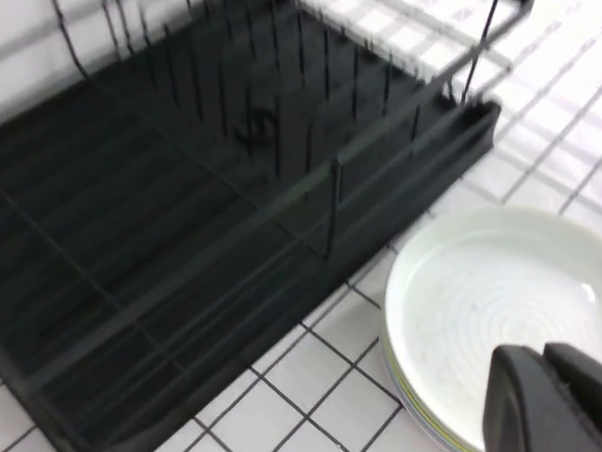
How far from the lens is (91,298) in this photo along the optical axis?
1.360 feet

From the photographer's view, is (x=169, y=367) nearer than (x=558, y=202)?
Yes

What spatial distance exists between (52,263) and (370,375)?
0.227m

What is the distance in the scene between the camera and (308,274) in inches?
16.94

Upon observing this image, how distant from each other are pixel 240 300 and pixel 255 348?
1.31 inches

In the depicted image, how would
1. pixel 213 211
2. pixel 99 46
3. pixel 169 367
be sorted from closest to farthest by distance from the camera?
pixel 169 367 → pixel 213 211 → pixel 99 46

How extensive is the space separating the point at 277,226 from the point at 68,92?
221mm

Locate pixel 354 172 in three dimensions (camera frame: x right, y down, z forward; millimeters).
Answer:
(42, -43, 496)

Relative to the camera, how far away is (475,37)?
0.618 meters

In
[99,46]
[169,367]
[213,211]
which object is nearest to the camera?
[169,367]

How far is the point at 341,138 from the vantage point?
519 mm

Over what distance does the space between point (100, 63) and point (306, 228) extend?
0.815 ft

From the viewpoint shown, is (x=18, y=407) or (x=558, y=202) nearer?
(x=18, y=407)

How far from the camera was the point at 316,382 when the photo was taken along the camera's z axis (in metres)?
0.391

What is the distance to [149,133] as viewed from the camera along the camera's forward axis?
509mm

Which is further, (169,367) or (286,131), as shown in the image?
(286,131)

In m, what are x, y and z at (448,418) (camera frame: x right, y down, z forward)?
(0.081, 0.106, 0.342)

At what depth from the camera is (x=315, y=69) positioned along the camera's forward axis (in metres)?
0.568

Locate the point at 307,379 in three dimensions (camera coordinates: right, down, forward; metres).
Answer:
(0.004, 0.097, 0.392)

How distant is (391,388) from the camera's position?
15.47 inches

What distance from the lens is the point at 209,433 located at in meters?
0.374

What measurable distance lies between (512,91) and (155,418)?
0.418 metres

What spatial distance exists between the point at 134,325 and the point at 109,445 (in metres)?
0.084
